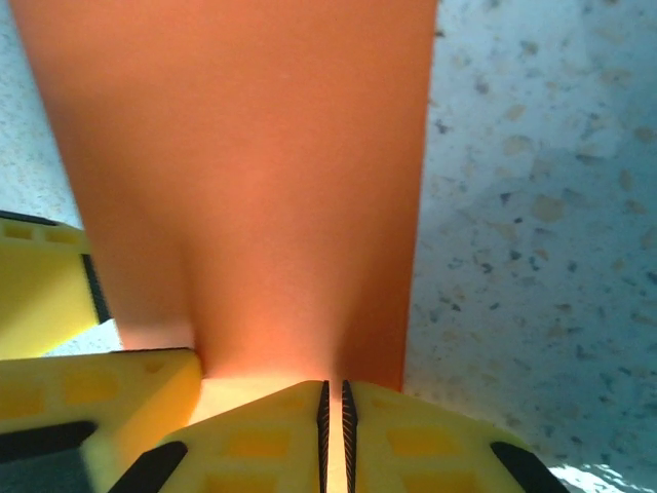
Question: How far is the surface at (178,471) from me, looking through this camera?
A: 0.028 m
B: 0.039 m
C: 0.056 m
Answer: C

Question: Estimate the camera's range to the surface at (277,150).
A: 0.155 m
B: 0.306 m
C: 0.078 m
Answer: C

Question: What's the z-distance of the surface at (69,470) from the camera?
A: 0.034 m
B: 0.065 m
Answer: B

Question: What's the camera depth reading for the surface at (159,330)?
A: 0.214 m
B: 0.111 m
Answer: B

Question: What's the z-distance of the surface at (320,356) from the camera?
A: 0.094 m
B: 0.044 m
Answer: A

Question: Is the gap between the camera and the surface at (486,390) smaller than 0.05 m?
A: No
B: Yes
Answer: A

